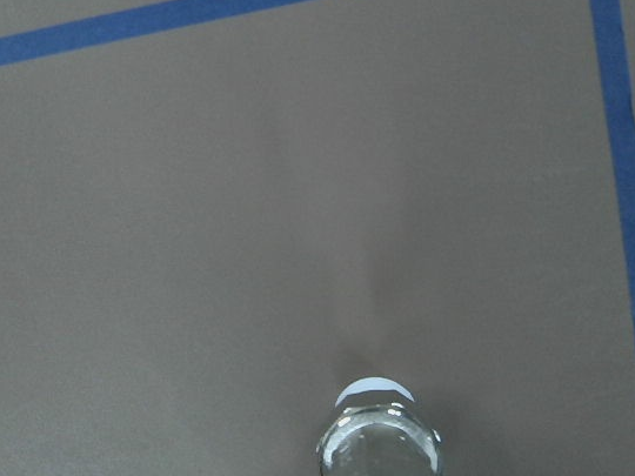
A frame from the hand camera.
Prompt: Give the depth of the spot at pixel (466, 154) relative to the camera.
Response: 20.0 centimetres

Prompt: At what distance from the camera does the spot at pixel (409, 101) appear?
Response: 19.9 centimetres

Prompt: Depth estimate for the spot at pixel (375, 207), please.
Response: 20.5 centimetres

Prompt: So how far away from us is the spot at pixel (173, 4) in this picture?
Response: 20.0 centimetres

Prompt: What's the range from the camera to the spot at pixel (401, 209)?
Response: 20.5 centimetres

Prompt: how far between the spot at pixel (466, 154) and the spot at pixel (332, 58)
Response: 6.1 centimetres

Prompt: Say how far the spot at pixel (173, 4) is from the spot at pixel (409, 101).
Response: 9.4 centimetres

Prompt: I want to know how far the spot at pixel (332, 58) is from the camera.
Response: 19.9 centimetres

